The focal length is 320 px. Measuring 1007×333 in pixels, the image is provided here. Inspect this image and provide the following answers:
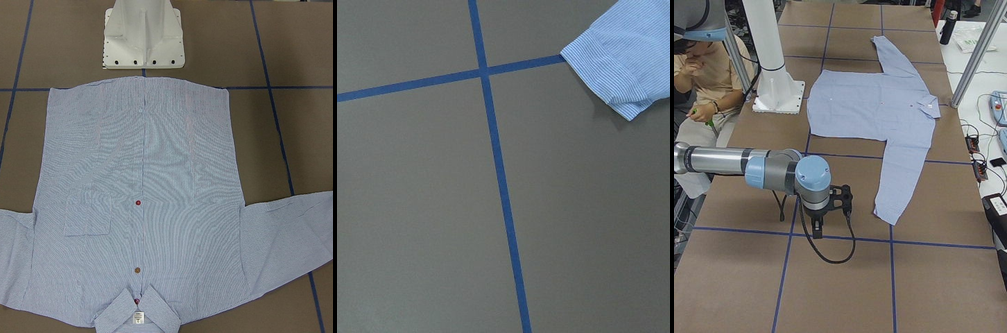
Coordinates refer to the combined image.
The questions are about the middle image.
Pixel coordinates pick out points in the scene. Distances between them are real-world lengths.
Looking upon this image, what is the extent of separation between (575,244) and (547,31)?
0.255m

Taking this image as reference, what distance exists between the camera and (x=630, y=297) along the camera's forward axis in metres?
0.384

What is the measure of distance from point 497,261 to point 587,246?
0.355ft

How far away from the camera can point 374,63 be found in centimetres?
38.3

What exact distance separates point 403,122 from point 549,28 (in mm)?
207

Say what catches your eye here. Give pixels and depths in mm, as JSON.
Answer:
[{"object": "cuff", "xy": [624, 69], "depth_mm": 383}]

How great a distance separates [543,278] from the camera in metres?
0.383

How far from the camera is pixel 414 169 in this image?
1.257 ft

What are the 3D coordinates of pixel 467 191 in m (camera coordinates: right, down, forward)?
(-0.043, 0.029, 0.384)

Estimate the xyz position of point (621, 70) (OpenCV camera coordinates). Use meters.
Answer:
(0.136, -0.111, 0.382)

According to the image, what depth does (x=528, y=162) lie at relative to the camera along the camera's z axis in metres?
0.386

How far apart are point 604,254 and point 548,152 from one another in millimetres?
136

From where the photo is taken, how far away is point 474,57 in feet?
1.266

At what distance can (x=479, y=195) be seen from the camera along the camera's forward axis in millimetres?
384

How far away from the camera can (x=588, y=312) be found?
1.257 feet
